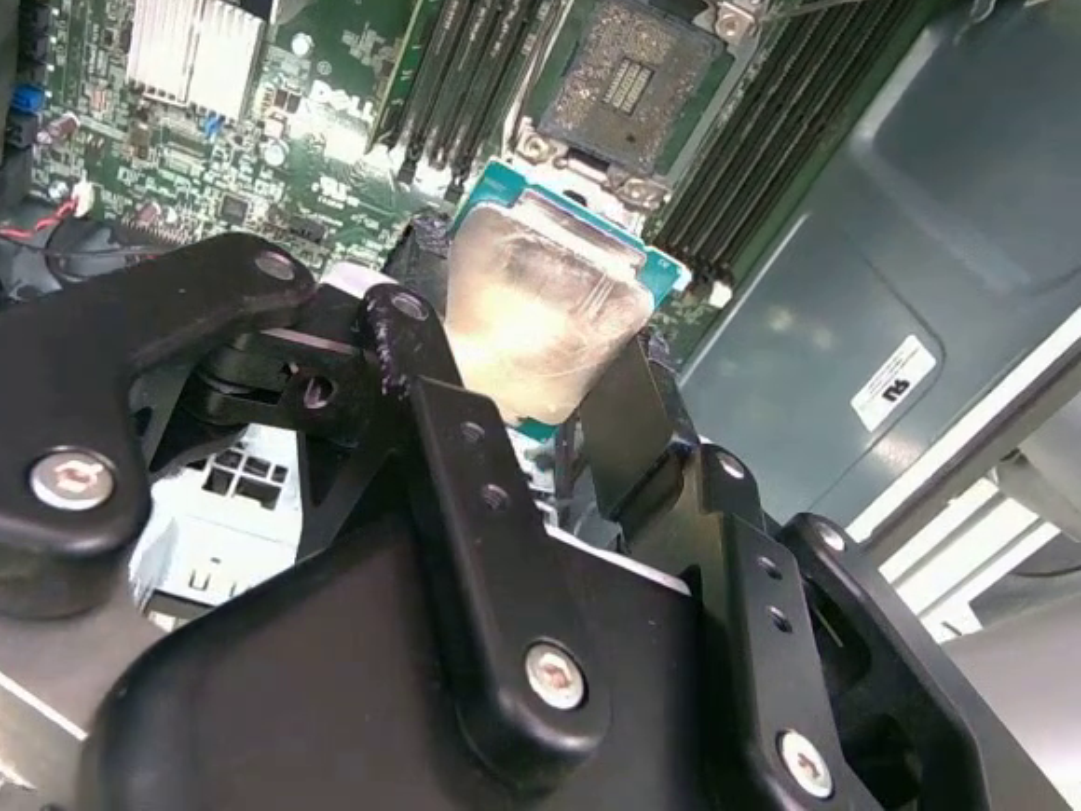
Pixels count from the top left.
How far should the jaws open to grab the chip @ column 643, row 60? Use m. Somewhere near 0.046 meters.
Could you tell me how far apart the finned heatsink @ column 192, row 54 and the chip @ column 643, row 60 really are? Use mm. I'd say 170 millimeters.
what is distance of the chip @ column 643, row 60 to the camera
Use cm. Its depth is about 27.8 centimeters.
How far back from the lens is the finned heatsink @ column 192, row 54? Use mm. About 276 millimeters from the camera.
